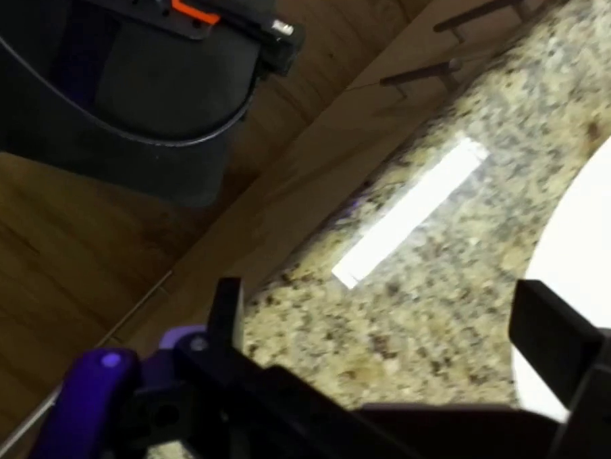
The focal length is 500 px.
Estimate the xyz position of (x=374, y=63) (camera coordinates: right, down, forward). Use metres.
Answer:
(0.158, -0.381, 1.153)

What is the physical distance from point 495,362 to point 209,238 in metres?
0.75

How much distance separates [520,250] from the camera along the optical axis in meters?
0.39

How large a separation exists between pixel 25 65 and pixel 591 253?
1.609 feet

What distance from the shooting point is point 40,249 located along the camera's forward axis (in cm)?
111.0

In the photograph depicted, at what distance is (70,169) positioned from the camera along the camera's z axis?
0.41 m

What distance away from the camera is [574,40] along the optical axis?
14.05 inches

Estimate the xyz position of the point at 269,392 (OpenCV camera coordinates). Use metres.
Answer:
(-0.007, 0.030, 0.090)

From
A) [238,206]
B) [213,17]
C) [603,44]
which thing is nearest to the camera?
[603,44]

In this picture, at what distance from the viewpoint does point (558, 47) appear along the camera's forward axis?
0.36 meters

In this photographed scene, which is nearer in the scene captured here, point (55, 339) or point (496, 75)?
point (496, 75)

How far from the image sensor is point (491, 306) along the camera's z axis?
397mm

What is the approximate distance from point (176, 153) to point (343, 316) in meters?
0.20

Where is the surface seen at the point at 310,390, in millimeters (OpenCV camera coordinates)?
(1, 30, 92)

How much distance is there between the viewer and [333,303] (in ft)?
1.23

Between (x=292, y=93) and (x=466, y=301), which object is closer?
(x=466, y=301)

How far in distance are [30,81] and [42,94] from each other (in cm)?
1.3

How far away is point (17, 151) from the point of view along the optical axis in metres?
0.41

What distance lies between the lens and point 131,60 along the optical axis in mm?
418

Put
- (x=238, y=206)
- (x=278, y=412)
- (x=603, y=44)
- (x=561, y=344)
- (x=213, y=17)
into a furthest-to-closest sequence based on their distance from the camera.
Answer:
(x=238, y=206) > (x=213, y=17) > (x=603, y=44) > (x=561, y=344) > (x=278, y=412)

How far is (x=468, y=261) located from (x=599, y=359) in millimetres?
280

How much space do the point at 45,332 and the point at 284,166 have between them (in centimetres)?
69.3

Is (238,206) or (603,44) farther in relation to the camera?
(238,206)
